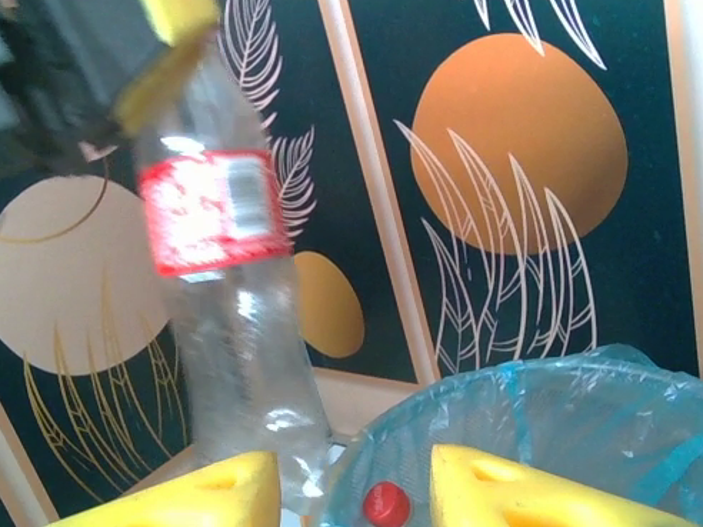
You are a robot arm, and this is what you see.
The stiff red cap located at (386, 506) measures 3.1 cm across.
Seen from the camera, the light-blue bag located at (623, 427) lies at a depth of 39.9 cm.
